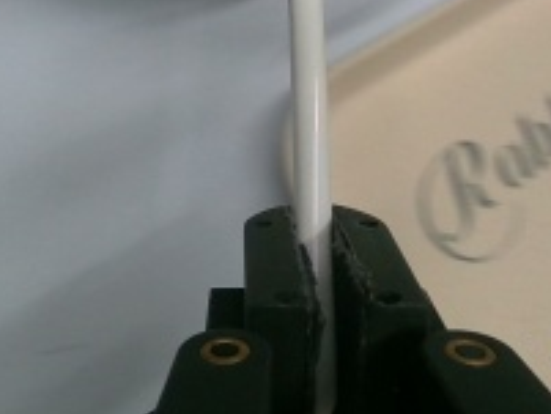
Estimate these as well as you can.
Let me know the depth of the white chopstick @ (308,97). Use cm. Reply in plain English. From where the picture was taken, the white chopstick @ (308,97) is about 9.8 cm away.
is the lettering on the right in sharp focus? no, it's blurry
between the point at (242,198) and the point at (360,226) which is further from camera
Reply in plain English. Between the point at (242,198) and the point at (360,226), the one lying at greater depth is the point at (242,198).
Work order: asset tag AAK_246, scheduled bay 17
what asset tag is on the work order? The asset tag is AAK_246.
So how far away from us is the point at (215,281) in this picture? Use cm. Reply in plain English. In this image, the depth of the point at (215,281) is roughly 16.1 cm.
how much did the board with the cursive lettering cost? can't tell from the photo
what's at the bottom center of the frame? It's a black two-jaw gripper with brass-colored rings on it.
Estimate how far from the lens the point at (376,94) is. Use cm. Reply in plain English. The range from the camera to the point at (376,94) is 18.6 cm.
